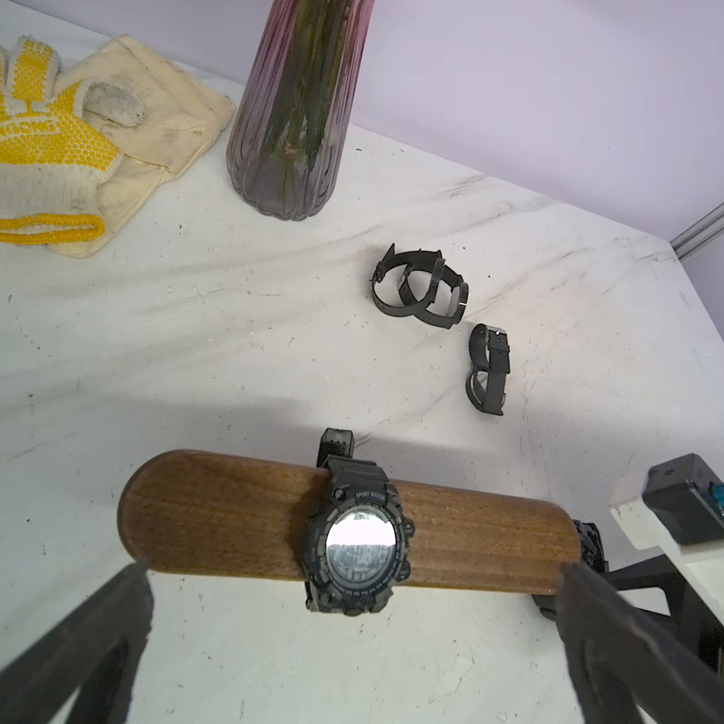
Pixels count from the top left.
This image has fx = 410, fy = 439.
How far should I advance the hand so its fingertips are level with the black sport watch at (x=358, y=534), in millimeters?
68 mm
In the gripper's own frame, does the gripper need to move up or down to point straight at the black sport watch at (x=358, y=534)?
down
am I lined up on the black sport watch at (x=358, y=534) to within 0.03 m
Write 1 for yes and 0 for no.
0
